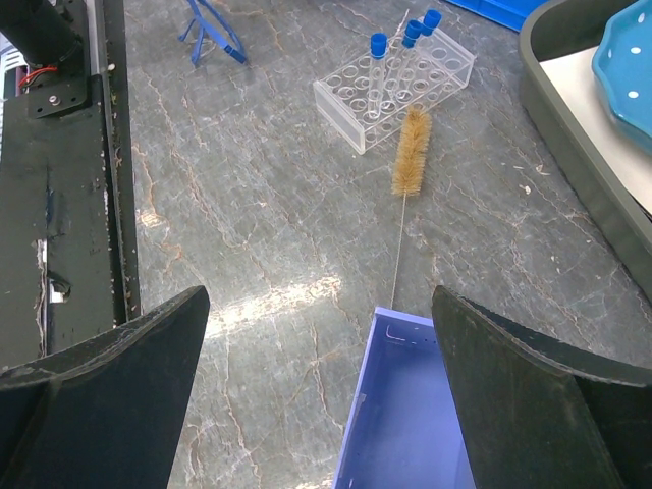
Operator: From the camera's view, is it false that the bristle brush at column 418, row 124 is to the left of the gripper?
Robot: yes
Operator: If the image were cropped to keep only x >= width / 2, would the part of the light blue tray at column 623, row 55 be cut out?
Robot: no
